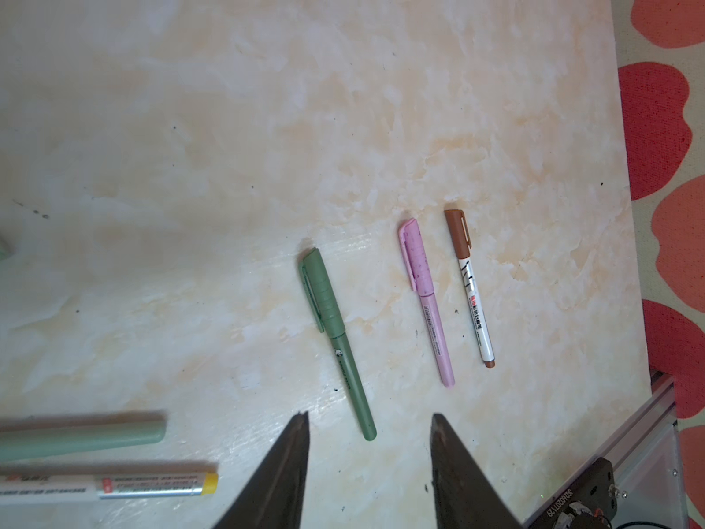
depth to the spot at pixel (480, 498): 61 millimeters
the spot at pixel (303, 318) ↔ the white-and-yellow pen seen at (89, 487) distance: 129 millimeters
the white-and-yellow pen seen at (89, 487) z-depth: 156 millimeters
spatial distance the spot at pixel (480, 498) to the spot at pixel (246, 379): 162 millimeters
depth at the spot at pixel (246, 379): 192 millimeters
nearer the camera, the spot at pixel (332, 293) or the spot at pixel (668, 446): The spot at pixel (332, 293)
